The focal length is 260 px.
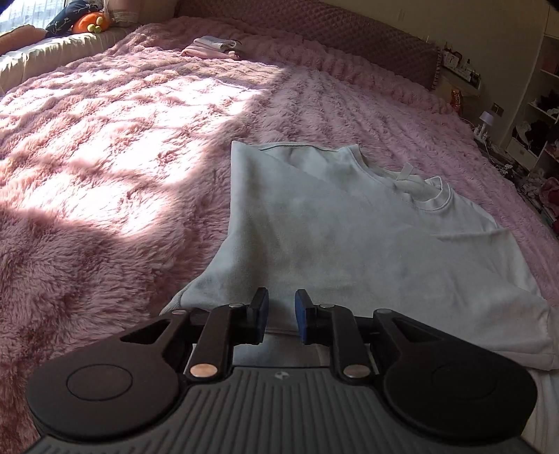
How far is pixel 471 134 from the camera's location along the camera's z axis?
3.507 feet

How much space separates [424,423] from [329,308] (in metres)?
0.068

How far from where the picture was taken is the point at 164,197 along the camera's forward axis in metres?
0.209

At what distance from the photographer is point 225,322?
3.45 inches

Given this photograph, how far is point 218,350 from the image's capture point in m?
0.070

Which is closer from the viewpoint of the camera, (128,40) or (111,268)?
(111,268)

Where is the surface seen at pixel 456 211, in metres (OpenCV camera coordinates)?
(0.271, -0.036, 0.336)

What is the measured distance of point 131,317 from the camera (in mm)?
131

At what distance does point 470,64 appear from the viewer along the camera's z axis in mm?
1426

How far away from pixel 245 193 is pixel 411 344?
0.186 metres

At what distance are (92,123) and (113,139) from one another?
0.076 m

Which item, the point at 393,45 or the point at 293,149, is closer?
the point at 293,149

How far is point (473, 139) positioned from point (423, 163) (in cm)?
100.8

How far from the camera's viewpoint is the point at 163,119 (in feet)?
1.043

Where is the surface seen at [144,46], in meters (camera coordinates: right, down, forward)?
(-0.636, -0.881, 0.869)

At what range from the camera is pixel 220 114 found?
0.393 m

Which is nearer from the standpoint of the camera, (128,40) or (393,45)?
(128,40)
